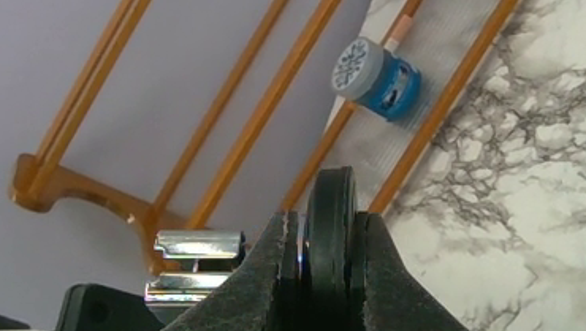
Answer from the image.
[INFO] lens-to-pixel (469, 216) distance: 576 mm
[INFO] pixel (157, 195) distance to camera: 813 mm
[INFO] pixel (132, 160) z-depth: 804 mm
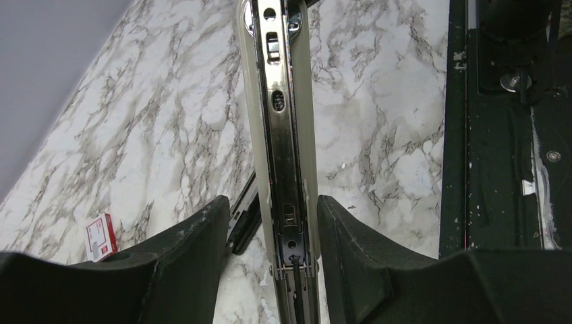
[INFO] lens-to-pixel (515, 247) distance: 274 mm
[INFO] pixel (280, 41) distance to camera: 129 mm
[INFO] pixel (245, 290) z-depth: 330 mm
